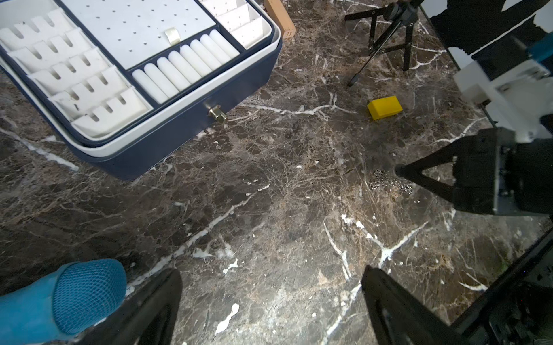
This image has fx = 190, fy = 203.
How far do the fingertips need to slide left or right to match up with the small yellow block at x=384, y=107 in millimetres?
Right 196 mm.
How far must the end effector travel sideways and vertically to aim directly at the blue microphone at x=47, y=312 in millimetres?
Left 151 mm; down 52 mm.
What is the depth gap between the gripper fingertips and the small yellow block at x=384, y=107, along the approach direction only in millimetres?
280 mm.
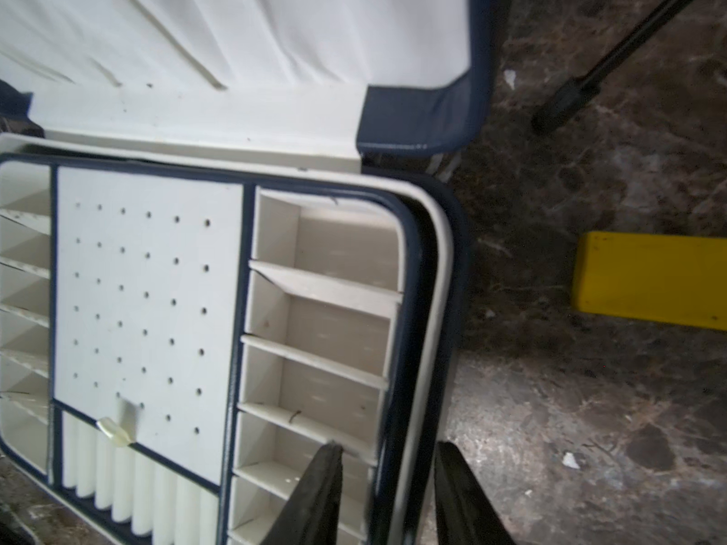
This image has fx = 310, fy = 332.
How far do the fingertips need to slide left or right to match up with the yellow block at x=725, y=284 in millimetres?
Right 114 mm.
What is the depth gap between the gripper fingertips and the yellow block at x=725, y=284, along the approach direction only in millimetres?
29 mm.
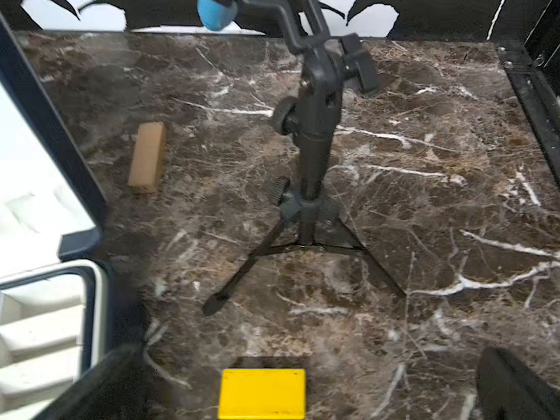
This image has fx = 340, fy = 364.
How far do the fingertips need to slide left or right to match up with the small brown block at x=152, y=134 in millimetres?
Left 164 mm.
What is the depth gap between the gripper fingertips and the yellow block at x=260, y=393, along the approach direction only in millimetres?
87 mm.
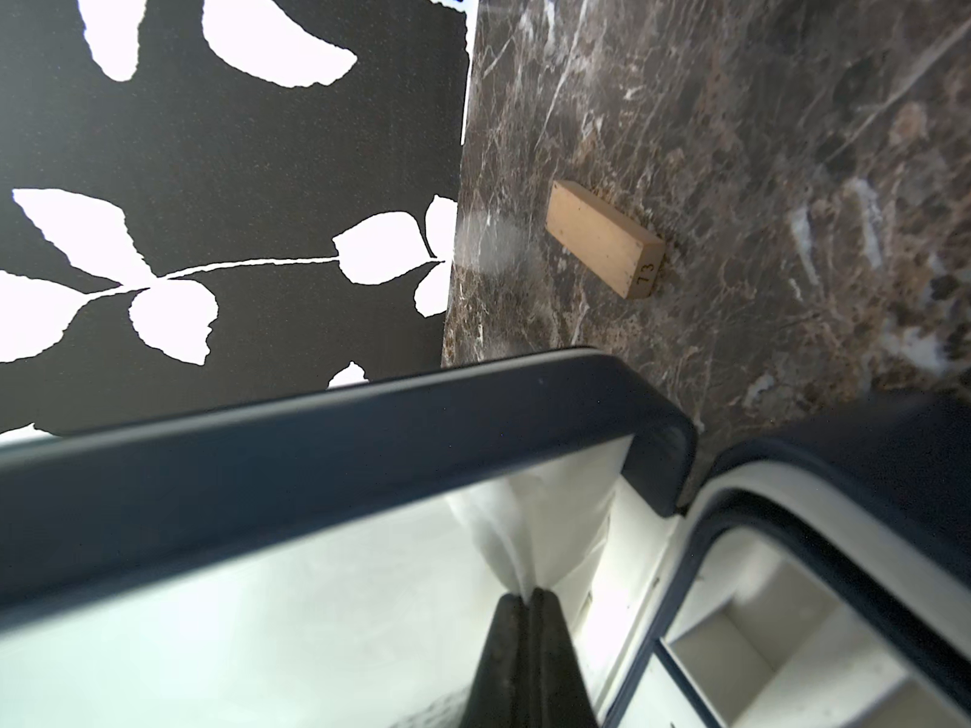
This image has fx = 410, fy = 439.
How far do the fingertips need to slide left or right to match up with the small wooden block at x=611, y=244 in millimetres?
Right 38 mm.
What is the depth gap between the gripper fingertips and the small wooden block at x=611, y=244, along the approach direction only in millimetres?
126 mm.
